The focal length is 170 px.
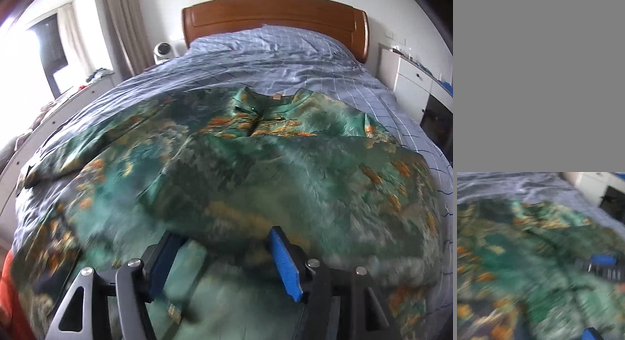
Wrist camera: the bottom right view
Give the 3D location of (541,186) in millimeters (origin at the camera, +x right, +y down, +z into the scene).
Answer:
(17, -394, 886)

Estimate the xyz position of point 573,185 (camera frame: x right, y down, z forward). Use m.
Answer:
(0.388, -0.805, 1.748)

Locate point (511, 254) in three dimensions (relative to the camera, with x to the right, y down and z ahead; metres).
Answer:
(-0.056, -0.002, 0.312)

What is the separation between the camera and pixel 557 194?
840 mm

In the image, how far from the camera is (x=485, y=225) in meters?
0.37

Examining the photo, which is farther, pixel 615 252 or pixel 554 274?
pixel 615 252

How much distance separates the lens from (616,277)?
0.739ft

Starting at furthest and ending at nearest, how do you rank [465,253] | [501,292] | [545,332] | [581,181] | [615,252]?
[581,181]
[615,252]
[465,253]
[501,292]
[545,332]

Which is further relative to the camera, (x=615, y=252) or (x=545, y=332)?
(x=615, y=252)

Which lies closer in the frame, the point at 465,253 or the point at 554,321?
the point at 554,321

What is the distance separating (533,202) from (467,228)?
1.190 ft

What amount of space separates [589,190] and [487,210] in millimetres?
1639

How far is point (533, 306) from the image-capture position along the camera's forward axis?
238 mm

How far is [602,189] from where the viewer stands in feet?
5.85

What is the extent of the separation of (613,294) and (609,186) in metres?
1.91

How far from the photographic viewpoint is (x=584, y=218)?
554 millimetres

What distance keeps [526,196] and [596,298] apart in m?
0.55

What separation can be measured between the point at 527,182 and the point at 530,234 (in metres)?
0.58

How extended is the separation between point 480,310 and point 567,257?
0.739ft

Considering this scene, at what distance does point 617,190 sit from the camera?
1.85 metres

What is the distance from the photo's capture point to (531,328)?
208 mm

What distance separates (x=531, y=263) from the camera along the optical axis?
312 mm

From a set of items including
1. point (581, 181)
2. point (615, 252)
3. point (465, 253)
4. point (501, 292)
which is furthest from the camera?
point (581, 181)
